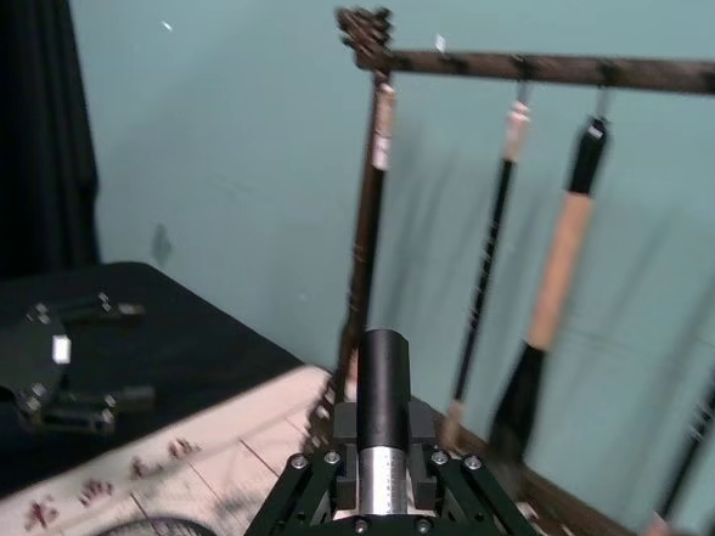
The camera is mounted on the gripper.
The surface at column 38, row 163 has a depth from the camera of 76.6 cm.
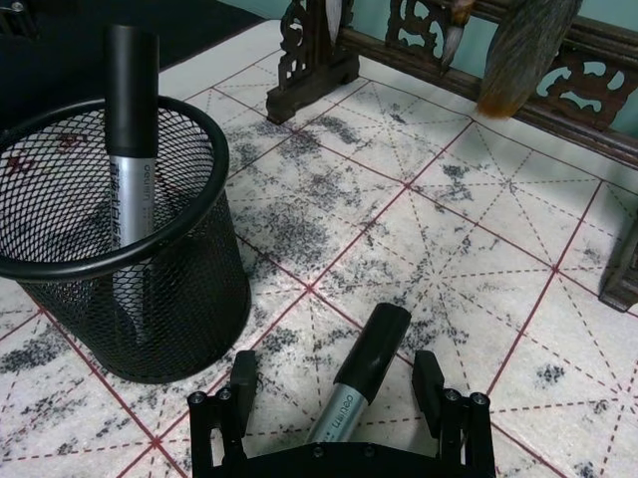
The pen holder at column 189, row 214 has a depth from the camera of 11.8 cm.
